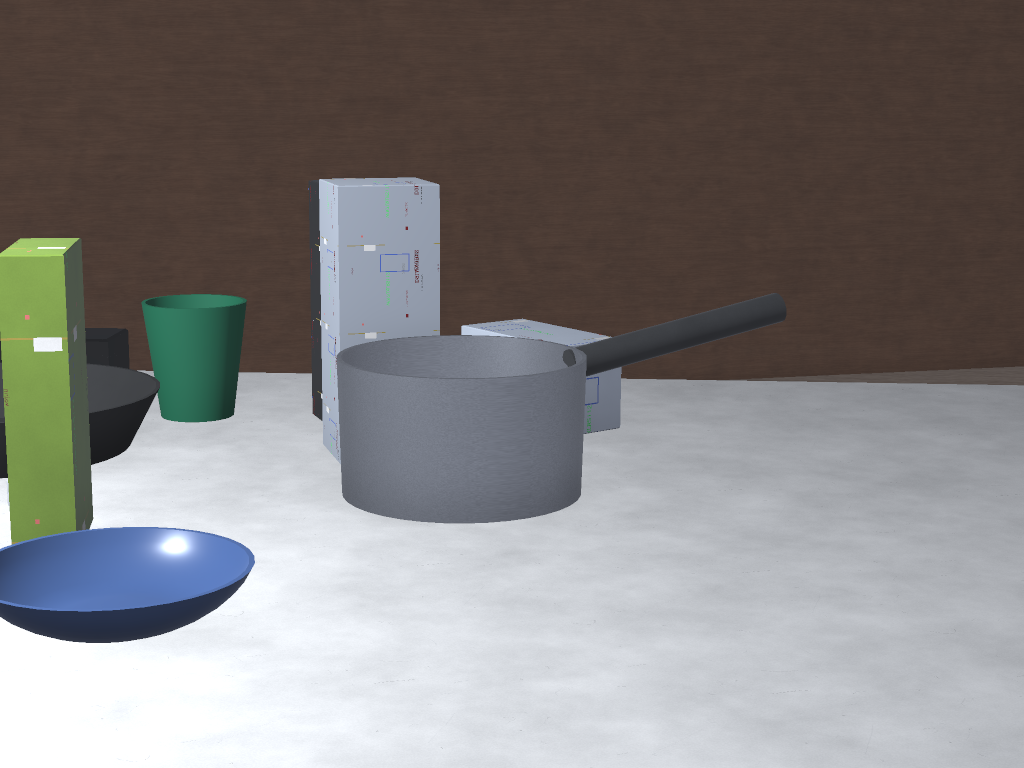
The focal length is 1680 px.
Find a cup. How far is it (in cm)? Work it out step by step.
Pixel: (195, 353)
Endpoints: (151, 358), (239, 358)
Apparent span = 239 - 151 = 88 px
Real span ~ 7.1 cm
Depth = focal length * real span / apparent span = 1680 * 7.1 / 88 = 135.5 cm
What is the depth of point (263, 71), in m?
4.514
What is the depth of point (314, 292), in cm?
136.9
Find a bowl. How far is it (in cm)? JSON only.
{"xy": [118, 581], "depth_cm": 93.1}
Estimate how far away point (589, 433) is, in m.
1.337
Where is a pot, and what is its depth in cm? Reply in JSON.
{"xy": [489, 422], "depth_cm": 106.5}
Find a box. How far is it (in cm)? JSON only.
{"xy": [45, 387], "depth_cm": 96.9}
